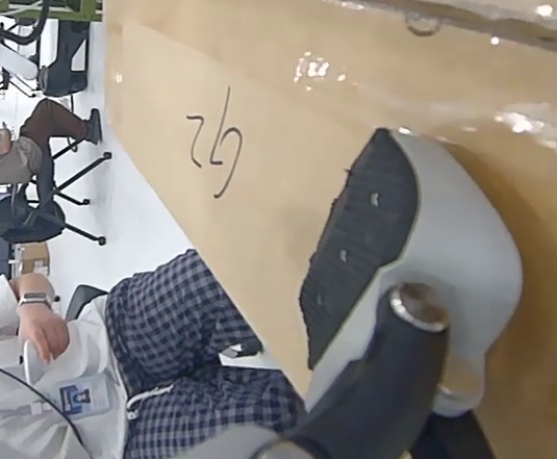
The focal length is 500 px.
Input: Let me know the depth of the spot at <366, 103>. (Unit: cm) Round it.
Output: approx. 12 cm
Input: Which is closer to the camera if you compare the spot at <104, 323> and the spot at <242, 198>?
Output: the spot at <242, 198>
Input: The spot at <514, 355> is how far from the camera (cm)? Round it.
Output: approx. 10 cm
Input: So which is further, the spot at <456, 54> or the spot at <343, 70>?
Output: the spot at <343, 70>
